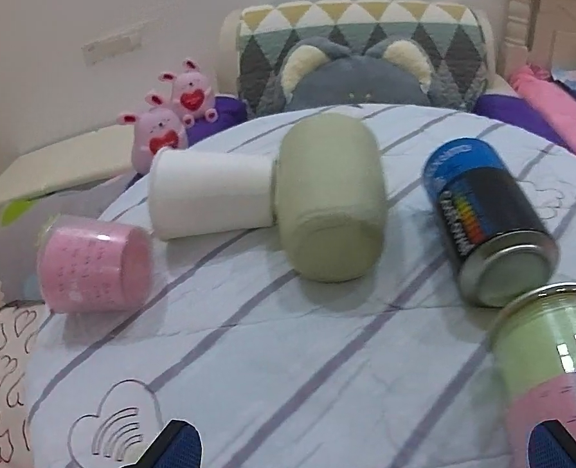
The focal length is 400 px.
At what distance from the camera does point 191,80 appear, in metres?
0.857m
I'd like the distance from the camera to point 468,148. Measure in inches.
9.8in
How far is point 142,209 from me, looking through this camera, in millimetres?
356mm
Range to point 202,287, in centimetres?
26.1cm
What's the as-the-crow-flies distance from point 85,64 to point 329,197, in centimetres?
140.4cm
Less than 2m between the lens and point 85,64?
yes
